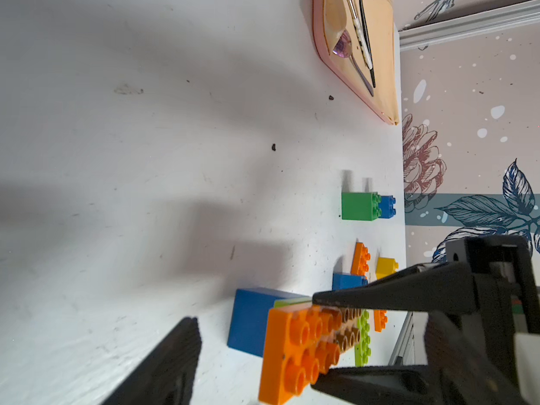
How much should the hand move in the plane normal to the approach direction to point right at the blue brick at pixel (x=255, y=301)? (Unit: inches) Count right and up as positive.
(-1.4, -2.7)

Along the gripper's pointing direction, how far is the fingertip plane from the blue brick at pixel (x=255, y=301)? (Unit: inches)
2.5

